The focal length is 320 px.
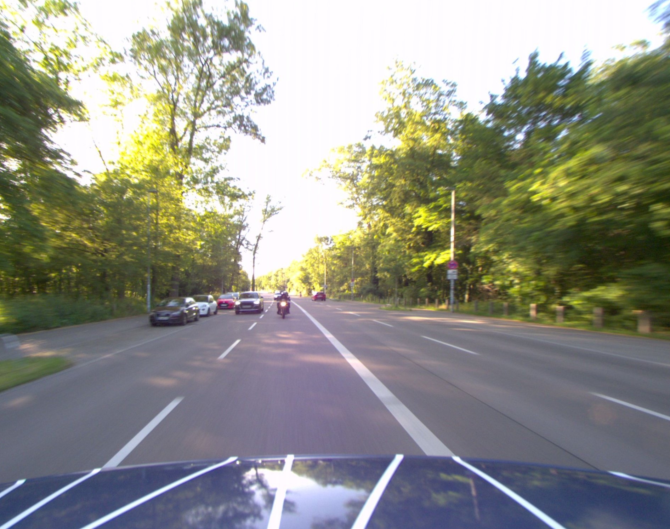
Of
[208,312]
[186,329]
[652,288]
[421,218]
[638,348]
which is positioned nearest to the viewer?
[638,348]

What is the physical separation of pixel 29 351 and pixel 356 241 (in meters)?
75.1

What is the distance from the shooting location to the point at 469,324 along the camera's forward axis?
15.4 m

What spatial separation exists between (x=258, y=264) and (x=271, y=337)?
213 ft

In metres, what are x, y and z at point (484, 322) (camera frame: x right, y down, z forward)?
(7.07, 2.88, 16.73)

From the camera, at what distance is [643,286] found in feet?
39.4

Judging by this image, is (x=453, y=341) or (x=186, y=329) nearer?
(x=453, y=341)

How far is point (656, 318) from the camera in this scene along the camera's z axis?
1318 cm

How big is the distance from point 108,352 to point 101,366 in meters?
1.94

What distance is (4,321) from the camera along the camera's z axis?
9.58 meters

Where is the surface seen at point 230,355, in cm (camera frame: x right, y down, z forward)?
(-288, 245, 822)

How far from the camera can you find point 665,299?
38.1 feet

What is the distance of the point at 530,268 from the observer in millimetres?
15373

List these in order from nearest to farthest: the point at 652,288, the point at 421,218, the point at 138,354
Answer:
the point at 138,354 → the point at 652,288 → the point at 421,218

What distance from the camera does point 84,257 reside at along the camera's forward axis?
58.8 feet

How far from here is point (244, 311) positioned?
73.4ft

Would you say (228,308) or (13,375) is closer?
(13,375)

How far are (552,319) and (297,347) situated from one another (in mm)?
13874

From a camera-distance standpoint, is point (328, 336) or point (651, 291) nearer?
point (328, 336)

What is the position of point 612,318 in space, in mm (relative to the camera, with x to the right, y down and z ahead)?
(12464, 2569, 16566)

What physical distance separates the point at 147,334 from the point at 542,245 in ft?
50.2

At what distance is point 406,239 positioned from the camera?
101ft

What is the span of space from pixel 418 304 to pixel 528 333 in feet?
58.6
